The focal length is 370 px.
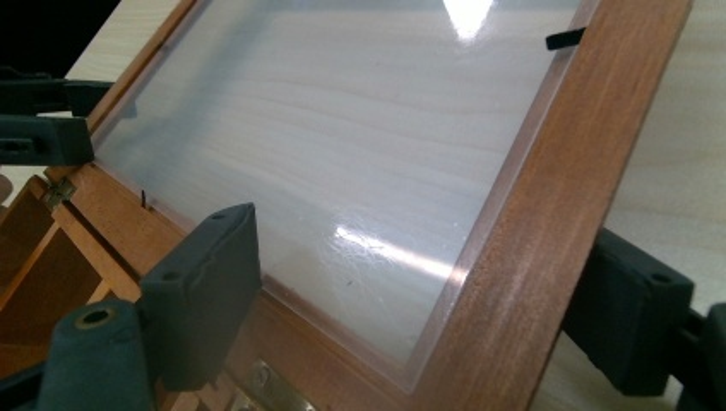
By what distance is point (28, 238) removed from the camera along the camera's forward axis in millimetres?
204

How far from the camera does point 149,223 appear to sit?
136mm

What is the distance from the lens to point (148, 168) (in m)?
0.25

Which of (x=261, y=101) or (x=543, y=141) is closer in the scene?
(x=543, y=141)

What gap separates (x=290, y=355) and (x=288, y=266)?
7.8cm

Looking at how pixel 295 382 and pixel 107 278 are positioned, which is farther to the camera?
pixel 107 278

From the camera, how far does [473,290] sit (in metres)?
0.07

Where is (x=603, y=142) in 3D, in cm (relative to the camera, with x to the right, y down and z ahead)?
(4.7, -1.2, 7.2)

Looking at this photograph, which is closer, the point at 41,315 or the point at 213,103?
the point at 41,315

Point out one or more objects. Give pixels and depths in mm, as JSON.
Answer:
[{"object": "pane", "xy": [343, 127], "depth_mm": 181}]

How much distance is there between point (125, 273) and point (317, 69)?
0.14 metres

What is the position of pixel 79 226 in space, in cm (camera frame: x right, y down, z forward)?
(-12.0, 0.9, 15.7)

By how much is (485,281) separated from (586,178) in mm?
27

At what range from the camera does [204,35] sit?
0.964ft

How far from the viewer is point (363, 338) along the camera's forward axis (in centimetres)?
13.1

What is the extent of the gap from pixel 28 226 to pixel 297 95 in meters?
0.17

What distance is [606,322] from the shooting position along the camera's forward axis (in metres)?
0.07

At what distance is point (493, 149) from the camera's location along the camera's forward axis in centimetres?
14.0
